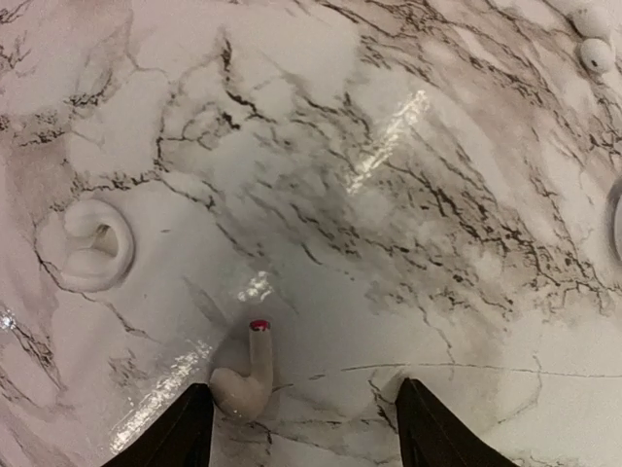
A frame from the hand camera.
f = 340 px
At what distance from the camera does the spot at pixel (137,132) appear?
I'd estimate 9.1 cm.

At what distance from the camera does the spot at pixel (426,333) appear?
I'd estimate 9.3 cm.

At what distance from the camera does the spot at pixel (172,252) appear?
I'd estimate 9.4 cm.

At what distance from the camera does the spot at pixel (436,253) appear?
I'd estimate 9.1 cm.

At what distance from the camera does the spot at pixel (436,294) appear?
I'd estimate 9.2 cm.

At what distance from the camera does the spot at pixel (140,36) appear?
I'd estimate 8.9 cm.

